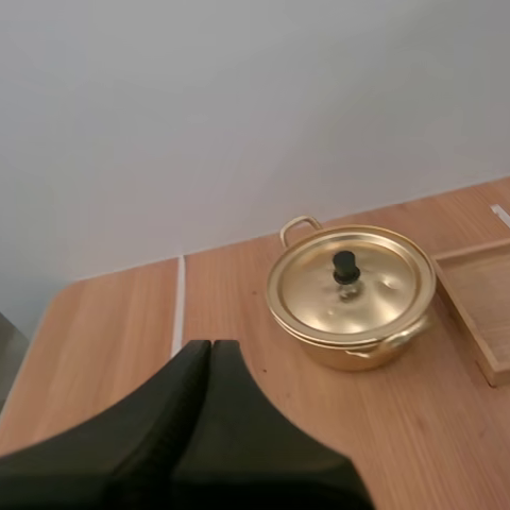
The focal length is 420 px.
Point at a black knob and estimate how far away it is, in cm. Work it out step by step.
Location: (347, 273)
Edge pixels: (346, 251), (346, 284)
Size in pixels = 284 - 251 = 33 px
True size: about 3.3 cm
Depth = focal length * true size / size in pixels = 420 * 3.3 / 33 = 42.0 cm
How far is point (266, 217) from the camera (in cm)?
61.1
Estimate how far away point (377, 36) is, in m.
0.464
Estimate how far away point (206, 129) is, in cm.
51.7
